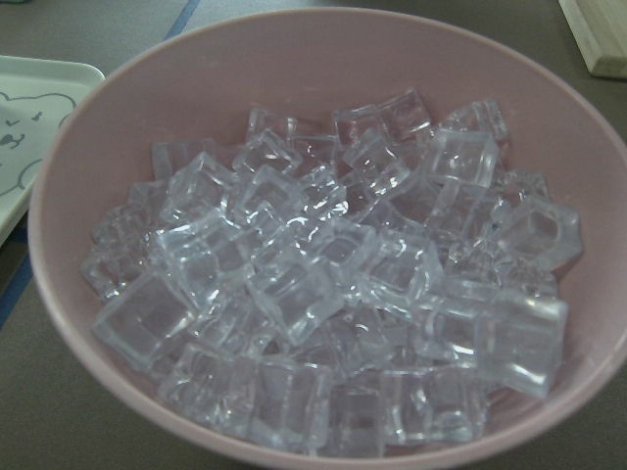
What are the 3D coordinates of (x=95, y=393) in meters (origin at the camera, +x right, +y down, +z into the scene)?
(-0.096, 0.069, 0.200)

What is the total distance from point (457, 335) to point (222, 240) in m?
0.086

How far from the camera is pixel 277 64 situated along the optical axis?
0.226 metres

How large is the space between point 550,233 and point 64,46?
1.271 ft

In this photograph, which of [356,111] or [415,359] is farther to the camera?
[356,111]

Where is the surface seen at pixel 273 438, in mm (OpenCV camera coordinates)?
(-11, 53, 121)

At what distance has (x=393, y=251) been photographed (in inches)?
6.57

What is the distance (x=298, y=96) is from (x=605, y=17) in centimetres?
31.4

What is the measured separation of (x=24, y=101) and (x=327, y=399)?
31.9 cm

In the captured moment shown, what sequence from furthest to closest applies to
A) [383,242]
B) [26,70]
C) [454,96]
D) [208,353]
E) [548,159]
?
[26,70] → [454,96] → [548,159] → [383,242] → [208,353]

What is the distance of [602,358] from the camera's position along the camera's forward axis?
117mm

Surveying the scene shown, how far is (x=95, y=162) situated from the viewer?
0.174 metres

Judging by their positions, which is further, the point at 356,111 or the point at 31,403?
the point at 356,111

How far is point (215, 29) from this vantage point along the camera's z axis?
0.677 ft

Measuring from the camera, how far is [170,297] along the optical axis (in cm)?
14.7

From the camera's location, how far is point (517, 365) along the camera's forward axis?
0.443 feet

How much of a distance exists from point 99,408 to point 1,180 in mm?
166

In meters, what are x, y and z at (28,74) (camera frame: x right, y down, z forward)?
(-0.213, -0.122, 0.339)

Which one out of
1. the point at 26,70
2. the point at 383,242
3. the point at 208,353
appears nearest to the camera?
the point at 208,353

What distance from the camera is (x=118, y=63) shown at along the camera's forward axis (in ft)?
1.171

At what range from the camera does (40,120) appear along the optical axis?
311 mm

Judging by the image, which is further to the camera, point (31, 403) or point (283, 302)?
point (31, 403)

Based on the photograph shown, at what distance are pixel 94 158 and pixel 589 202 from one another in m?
0.187
